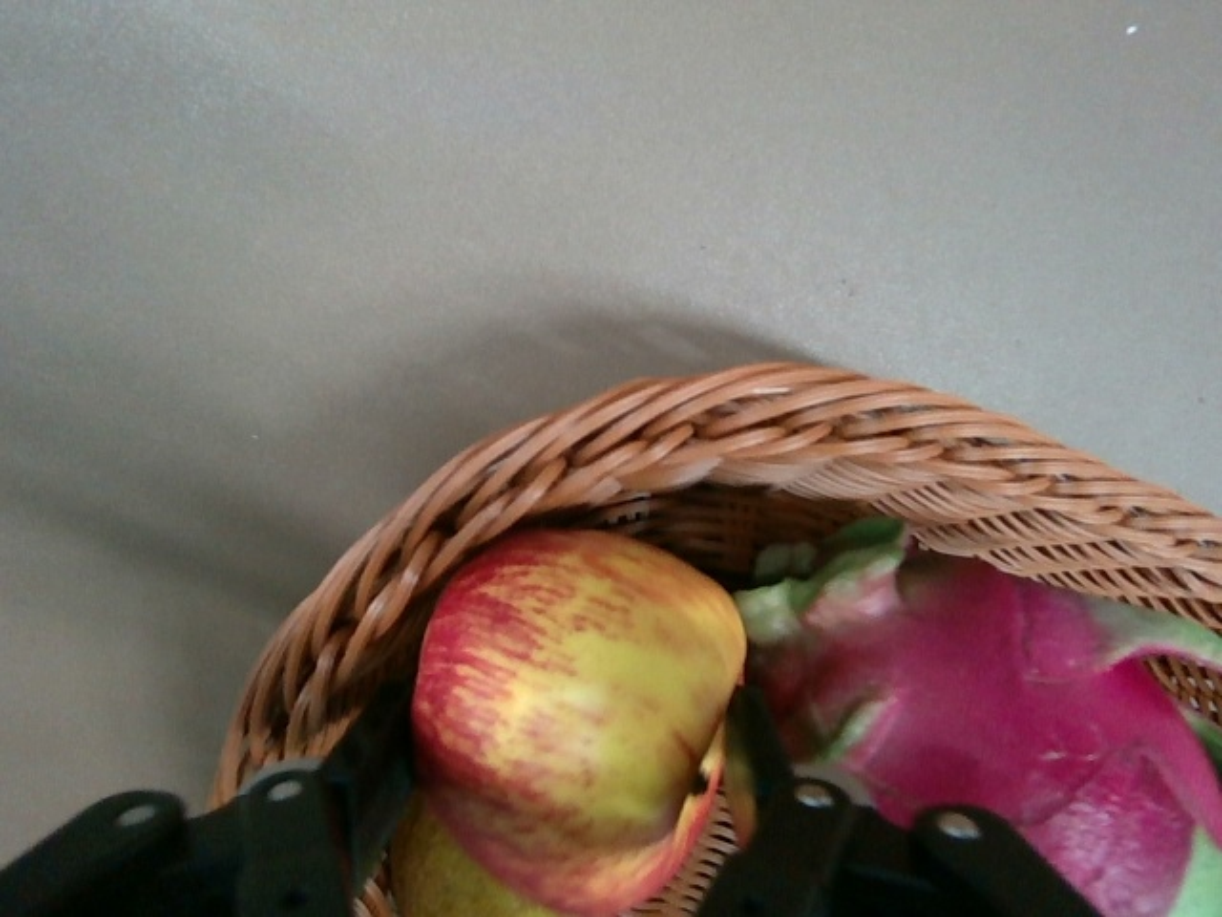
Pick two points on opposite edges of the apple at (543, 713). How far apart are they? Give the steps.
Actual size ≈ 5.9 cm
Edge pixels: (416, 688), (721, 750)
Apparent size = √((721 − 416)² + (750 − 688)²) = 311 px
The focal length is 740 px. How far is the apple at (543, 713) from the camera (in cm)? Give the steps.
Depth = focal length × actual size / apparent size = 740 × 5.9 / 311 = 14.0 cm
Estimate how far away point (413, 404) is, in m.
0.200
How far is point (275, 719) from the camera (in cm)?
14.7
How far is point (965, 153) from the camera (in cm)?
20.5
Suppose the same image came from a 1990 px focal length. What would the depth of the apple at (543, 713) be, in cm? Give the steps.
Depth = focal length × actual size / apparent size = 1990 × 5.9 / 311 = 37.8 cm
